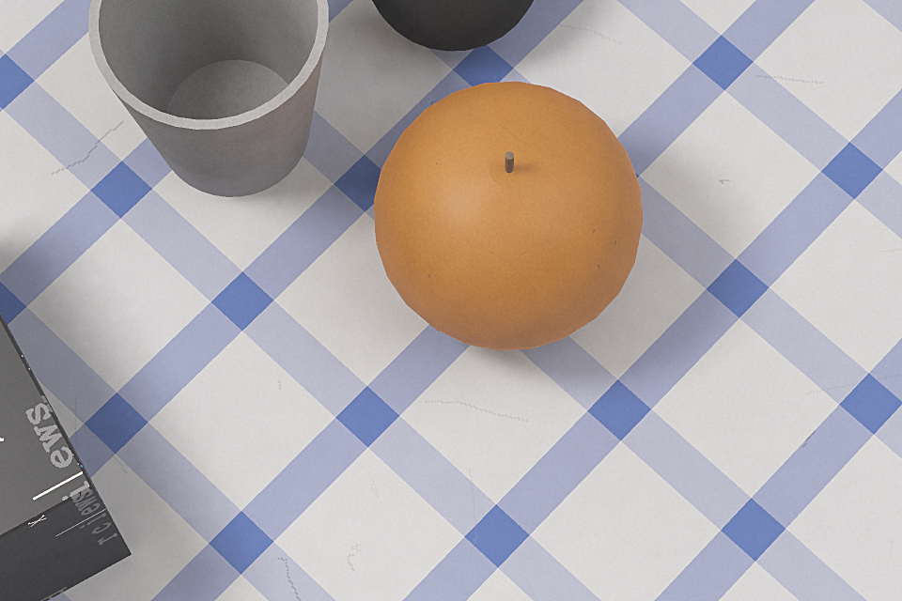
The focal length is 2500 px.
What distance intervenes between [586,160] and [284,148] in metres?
0.100

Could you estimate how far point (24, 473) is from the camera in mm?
681

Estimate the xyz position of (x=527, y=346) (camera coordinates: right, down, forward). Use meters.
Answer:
(0.023, 0.014, 0.740)

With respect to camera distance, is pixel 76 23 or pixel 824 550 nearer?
pixel 824 550

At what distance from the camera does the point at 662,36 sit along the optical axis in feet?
2.652

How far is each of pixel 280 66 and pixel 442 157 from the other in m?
0.098

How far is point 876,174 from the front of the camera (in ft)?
2.596

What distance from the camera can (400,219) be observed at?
2.375 ft

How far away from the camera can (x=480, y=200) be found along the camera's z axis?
28.02 inches

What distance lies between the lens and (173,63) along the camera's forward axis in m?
0.789

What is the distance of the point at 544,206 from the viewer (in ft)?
2.334

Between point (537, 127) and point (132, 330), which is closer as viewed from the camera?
point (537, 127)

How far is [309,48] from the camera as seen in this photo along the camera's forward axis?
2.476 ft

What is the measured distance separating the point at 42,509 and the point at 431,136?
0.156 metres

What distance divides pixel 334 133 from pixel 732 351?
0.475ft

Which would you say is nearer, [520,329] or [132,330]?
[520,329]

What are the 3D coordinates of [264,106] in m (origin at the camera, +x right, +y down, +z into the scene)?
(-0.053, -0.056, 0.716)
